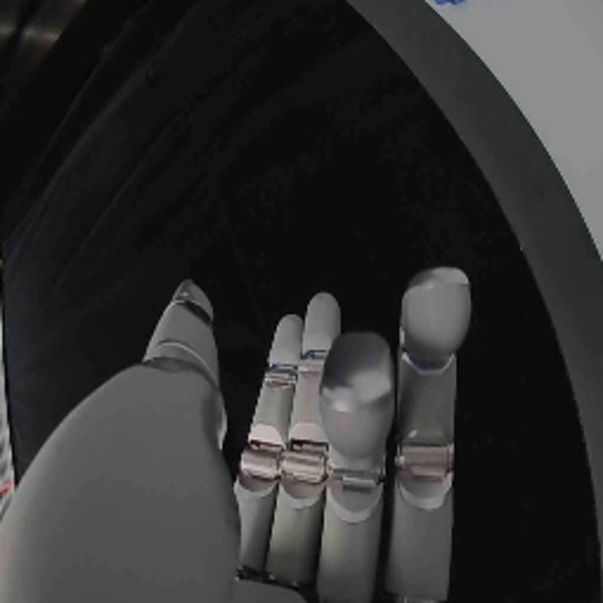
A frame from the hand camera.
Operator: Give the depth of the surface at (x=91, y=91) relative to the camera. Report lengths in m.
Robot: It's roughly 0.733 meters from the lens.
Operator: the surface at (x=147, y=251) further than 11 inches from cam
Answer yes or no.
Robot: Yes.
